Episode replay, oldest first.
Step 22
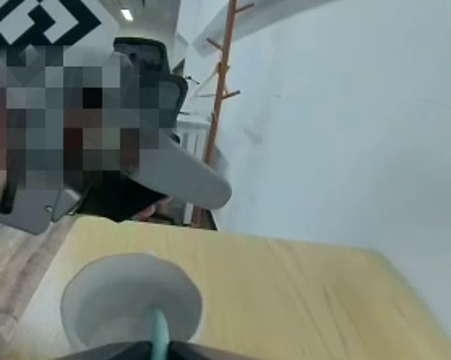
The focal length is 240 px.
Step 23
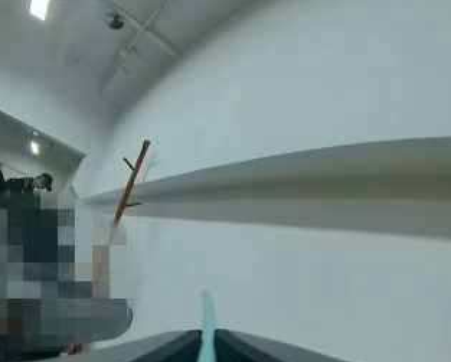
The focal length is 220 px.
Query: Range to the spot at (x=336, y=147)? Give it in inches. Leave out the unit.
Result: 19.4
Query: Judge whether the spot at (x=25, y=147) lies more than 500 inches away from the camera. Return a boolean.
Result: False
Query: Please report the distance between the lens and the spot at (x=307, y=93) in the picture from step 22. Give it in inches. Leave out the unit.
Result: 33.1
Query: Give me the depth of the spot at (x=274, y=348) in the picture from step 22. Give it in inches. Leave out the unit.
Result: 9.1
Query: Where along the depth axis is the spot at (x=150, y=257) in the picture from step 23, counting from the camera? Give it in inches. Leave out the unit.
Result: 41.5
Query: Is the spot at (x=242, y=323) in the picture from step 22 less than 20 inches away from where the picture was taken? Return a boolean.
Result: True
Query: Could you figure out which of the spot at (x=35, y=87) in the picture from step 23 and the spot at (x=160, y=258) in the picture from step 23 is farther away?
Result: spot at (x=35, y=87) in the picture from step 23
